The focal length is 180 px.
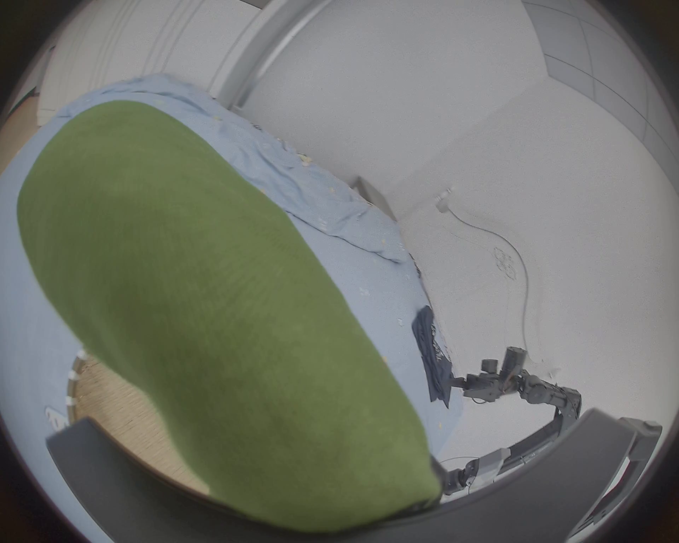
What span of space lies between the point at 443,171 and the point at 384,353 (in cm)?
161.6

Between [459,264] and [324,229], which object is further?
[459,264]

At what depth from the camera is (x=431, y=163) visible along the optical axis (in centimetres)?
149.0

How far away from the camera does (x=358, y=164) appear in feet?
4.94

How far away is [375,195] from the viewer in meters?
1.55

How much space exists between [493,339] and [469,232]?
706 millimetres

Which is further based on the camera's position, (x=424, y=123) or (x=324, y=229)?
(x=424, y=123)

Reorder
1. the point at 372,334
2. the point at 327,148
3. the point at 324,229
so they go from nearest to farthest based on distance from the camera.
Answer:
1. the point at 372,334
2. the point at 324,229
3. the point at 327,148

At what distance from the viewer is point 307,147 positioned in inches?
51.47

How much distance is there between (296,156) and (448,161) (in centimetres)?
138.4

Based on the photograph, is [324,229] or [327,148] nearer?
[324,229]

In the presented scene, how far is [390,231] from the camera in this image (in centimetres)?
101.2

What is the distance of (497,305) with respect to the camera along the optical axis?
2.815ft

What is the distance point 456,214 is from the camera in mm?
1178

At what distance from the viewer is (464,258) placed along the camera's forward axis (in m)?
1.07

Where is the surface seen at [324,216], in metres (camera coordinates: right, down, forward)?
(-0.054, -0.200, 0.648)

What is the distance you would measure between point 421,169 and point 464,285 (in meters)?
1.21

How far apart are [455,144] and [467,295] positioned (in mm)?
1419

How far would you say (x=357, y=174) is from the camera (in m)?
1.59

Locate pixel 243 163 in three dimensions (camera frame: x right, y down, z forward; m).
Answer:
(-0.284, -0.323, 0.459)

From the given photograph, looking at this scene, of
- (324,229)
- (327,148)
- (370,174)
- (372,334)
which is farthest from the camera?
(370,174)

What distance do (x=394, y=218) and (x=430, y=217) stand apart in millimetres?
367

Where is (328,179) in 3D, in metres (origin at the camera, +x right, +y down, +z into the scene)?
(-0.048, -0.417, 0.777)
